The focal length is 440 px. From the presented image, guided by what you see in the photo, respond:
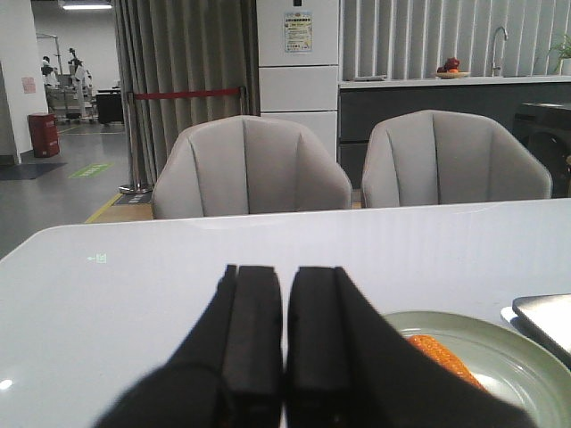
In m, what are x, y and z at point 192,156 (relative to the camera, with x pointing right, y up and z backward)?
(-0.240, 0.097, -1.120)

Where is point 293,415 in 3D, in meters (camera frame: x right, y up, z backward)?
(0.001, -0.038, -0.076)

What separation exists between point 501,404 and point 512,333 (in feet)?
1.354

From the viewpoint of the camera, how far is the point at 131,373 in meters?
0.424

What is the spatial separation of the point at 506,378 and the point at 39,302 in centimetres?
53.7

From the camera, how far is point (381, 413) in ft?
0.201

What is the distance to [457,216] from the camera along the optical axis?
85.4cm

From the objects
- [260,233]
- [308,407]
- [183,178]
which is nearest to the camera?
[308,407]

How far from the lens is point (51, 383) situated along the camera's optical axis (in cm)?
41.2

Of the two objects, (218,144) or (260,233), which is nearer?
(260,233)

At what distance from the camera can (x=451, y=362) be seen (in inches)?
13.78

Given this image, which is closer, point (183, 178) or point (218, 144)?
point (183, 178)

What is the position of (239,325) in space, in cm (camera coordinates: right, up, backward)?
(-0.9, -2.6, -8.7)

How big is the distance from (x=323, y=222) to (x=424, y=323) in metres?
0.396

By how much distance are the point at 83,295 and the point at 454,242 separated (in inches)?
22.23

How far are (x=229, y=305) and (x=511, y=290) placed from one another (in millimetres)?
565

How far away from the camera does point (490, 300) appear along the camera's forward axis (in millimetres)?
540

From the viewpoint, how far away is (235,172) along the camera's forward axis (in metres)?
1.176

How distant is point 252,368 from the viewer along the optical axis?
0.076 m

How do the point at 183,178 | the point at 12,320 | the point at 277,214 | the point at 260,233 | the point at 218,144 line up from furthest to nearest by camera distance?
the point at 218,144, the point at 183,178, the point at 277,214, the point at 260,233, the point at 12,320

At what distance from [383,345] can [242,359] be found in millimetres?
25

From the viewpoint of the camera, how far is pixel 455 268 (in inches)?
24.69
